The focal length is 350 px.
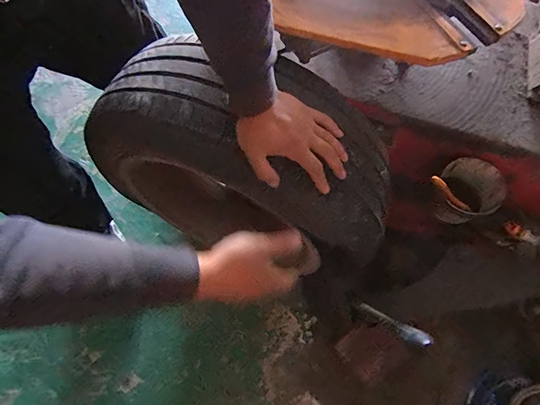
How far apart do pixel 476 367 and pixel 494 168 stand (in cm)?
53.9

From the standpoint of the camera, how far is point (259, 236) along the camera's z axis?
428 mm

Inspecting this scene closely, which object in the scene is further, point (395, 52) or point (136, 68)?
point (136, 68)

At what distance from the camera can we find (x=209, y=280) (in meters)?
0.398

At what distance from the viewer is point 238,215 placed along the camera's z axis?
93.2 centimetres

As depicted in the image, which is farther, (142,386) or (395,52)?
(142,386)

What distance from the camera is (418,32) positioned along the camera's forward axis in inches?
19.73

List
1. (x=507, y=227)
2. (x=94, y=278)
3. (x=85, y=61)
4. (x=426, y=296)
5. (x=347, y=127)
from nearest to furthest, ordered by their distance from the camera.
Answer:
1. (x=94, y=278)
2. (x=347, y=127)
3. (x=85, y=61)
4. (x=507, y=227)
5. (x=426, y=296)

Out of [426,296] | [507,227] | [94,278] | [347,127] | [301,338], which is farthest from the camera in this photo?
[301,338]

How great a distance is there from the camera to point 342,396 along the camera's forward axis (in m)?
0.910

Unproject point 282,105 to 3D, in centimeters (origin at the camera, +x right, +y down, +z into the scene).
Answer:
(1.7, -13.3, 47.8)

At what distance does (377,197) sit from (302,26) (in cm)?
30.0

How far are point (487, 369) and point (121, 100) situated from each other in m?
1.029

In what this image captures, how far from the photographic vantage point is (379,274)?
0.966 m

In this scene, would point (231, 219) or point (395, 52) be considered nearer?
point (395, 52)

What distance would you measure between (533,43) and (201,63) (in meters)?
0.730

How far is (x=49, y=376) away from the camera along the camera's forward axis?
93.7 centimetres

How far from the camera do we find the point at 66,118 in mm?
1280

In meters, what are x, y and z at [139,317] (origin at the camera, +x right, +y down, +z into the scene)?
(-0.366, 0.327, 1.014)

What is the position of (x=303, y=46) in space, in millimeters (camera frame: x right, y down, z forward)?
(63, -287, 643)

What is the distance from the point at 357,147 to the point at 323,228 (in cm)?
14.5

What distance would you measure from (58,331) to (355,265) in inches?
32.77

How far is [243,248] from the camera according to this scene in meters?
0.418
